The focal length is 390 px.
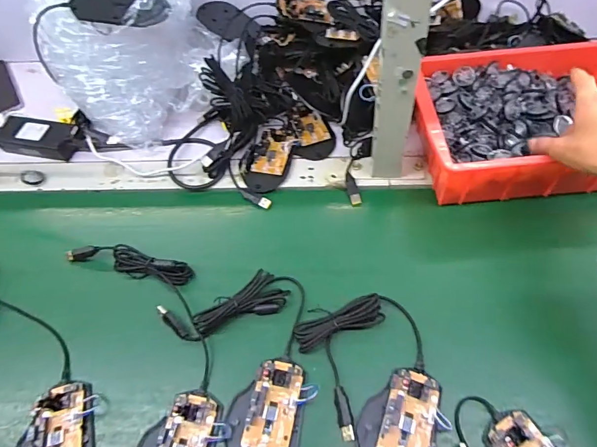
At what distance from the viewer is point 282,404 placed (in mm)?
384

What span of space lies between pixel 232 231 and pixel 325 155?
0.172 meters

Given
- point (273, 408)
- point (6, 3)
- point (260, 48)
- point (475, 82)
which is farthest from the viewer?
point (6, 3)

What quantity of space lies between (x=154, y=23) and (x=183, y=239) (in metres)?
0.275

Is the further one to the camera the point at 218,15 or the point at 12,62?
the point at 12,62

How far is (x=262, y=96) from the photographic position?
0.571m

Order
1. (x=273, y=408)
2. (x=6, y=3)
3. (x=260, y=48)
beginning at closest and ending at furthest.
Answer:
(x=273, y=408)
(x=260, y=48)
(x=6, y=3)

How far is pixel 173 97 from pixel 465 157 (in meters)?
0.433

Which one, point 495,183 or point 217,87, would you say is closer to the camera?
point 495,183

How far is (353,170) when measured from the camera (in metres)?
0.529

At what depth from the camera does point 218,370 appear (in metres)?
0.419

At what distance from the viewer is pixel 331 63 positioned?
0.578m

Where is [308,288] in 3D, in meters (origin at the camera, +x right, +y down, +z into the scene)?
(0.014, 0.080, 0.483)

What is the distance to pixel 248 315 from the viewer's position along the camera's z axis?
0.443 m

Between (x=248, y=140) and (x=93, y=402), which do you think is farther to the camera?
(x=248, y=140)

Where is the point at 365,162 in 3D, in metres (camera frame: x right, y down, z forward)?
(0.094, -0.086, 0.532)

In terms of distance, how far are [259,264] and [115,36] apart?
0.339 metres

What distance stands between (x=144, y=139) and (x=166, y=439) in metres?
0.398

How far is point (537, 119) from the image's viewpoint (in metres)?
0.465

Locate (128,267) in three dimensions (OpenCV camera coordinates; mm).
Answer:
(-205, 53, 486)

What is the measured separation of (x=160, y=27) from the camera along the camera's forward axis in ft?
1.704

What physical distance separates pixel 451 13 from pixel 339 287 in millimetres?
457

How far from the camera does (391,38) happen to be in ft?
1.111
